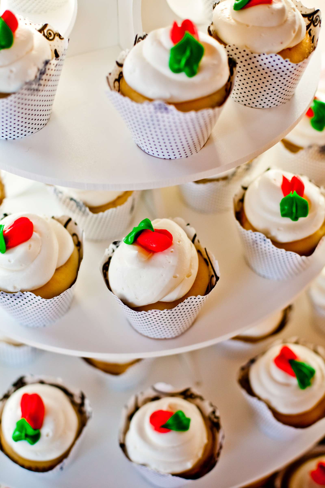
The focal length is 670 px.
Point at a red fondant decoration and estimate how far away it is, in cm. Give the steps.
Position in the image: (155, 240)
Endpoints: (136, 241), (172, 239)
Apparent size = √((172 - 136)² + (241 - 239)²) = 36 px
Physical size ≈ 2.3 cm
Depth = focal length × physical size / apparent size = 670 × 2.3 / 36 = 42.8 cm
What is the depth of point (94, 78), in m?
0.455
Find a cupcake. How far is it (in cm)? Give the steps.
Position in the image: (172, 89)
Endpoints: (153, 155), (189, 20)
Apparent size = √((189 - 153)² + (155 - 20)²) = 140 px
Physical size ≈ 8.0 cm
Depth = focal length × physical size / apparent size = 670 × 8.0 / 140 = 38.3 cm
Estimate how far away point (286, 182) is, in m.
0.491
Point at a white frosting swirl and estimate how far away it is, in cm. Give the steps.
Position in the image: (166, 81)
Endpoints: (122, 67), (228, 72)
Apparent size = √((228 - 122)² + (72 - 67)²) = 106 px
Physical size ≈ 6.0 cm
Depth = focal length × physical size / apparent size = 670 × 6.0 / 106 = 37.9 cm
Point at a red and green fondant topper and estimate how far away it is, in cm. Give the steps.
Position in the image: (185, 49)
Endpoints: (184, 20), (186, 75)
Apparent size = √((186 - 184)² + (75 - 20)²) = 55 px
Physical size ≈ 3.1 cm
Depth = focal length × physical size / apparent size = 670 × 3.1 / 55 = 37.8 cm
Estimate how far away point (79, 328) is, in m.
0.474
